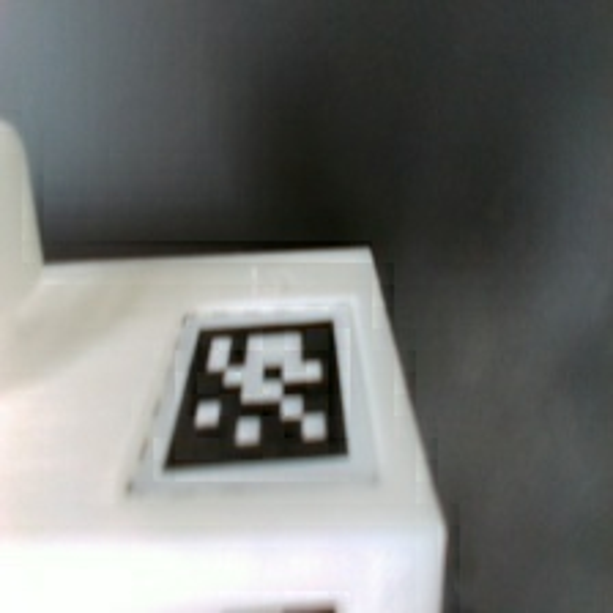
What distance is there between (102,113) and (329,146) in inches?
2.00

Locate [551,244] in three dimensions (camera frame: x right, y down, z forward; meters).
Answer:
(0.057, -0.008, 0.102)

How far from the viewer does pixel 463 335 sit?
107 millimetres

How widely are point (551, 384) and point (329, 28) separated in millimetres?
74

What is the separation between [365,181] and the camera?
0.10 m

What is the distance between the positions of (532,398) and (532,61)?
0.153 ft

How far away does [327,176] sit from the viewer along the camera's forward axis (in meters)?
0.10

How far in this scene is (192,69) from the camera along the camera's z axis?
0.311 feet

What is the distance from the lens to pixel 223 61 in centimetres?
9.4

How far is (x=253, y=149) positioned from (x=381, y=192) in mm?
30

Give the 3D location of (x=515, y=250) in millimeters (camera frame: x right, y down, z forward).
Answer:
(48, -7, 103)

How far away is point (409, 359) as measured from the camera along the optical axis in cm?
10.8

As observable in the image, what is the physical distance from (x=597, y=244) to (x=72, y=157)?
12.2cm

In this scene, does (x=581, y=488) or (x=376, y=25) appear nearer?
(x=376, y=25)

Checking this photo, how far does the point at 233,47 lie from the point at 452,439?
7.6cm

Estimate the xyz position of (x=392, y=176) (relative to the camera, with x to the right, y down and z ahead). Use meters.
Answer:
(0.019, -0.016, 0.099)

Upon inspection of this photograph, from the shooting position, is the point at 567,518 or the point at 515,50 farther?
the point at 567,518

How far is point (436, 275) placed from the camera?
104 mm

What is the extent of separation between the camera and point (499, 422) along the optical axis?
0.11 meters

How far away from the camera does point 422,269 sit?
104 mm

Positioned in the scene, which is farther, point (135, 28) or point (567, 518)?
point (567, 518)
